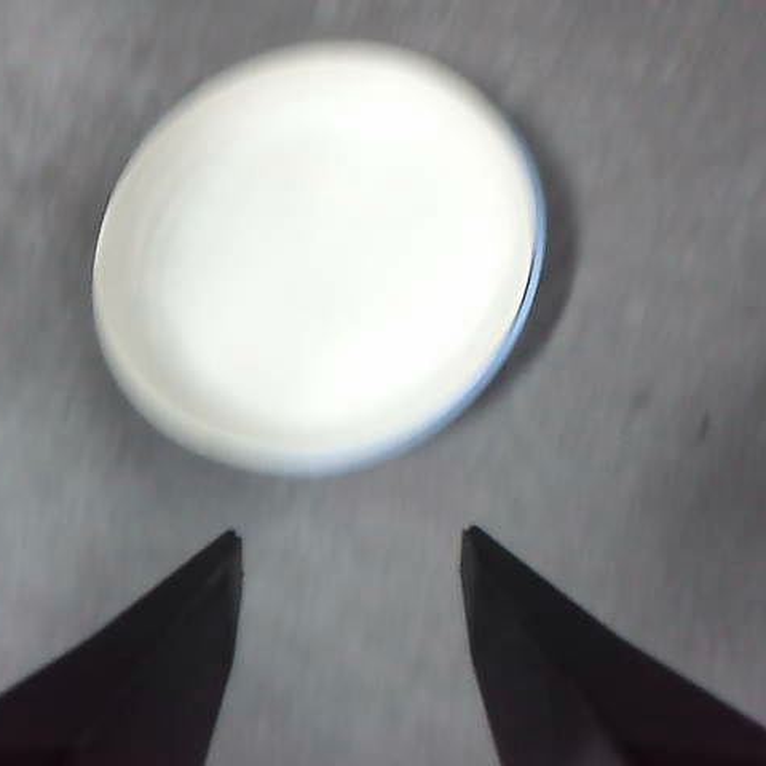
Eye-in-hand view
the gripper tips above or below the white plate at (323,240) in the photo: Below.
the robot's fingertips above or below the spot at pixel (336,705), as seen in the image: Above.
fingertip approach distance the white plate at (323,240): 25.4 centimeters.
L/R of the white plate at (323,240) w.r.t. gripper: Left.
